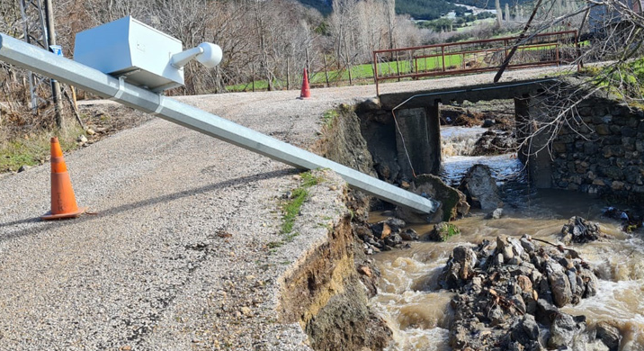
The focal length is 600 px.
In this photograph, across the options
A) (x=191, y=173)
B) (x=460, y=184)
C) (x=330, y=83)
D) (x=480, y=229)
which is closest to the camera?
(x=191, y=173)

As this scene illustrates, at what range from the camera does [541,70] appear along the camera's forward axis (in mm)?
17505

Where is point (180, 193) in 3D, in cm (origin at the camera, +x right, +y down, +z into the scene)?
(-206, 27, 874)

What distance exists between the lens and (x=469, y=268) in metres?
9.37

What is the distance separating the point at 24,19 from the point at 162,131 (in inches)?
171

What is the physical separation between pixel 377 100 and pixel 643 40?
6.91 metres

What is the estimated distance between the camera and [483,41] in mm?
15405

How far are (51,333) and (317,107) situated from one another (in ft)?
33.2

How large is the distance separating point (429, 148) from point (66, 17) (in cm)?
2183

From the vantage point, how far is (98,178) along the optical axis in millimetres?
10120

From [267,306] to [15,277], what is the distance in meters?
2.79

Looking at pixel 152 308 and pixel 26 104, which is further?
pixel 26 104

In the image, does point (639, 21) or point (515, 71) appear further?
point (515, 71)

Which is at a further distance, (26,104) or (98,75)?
(26,104)

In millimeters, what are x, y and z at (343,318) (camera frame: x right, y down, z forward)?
(251, 1691, 7079)

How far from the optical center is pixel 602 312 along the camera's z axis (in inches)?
329

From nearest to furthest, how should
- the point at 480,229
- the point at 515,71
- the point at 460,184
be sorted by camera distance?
the point at 480,229 → the point at 460,184 → the point at 515,71

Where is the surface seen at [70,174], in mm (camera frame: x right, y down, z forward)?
(-4444, -24, 10669)

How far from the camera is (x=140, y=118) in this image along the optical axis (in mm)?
16216

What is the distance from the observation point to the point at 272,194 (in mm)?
8411

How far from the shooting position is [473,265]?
31.1ft

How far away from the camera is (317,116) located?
1350 cm

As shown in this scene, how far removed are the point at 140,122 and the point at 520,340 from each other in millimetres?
11678
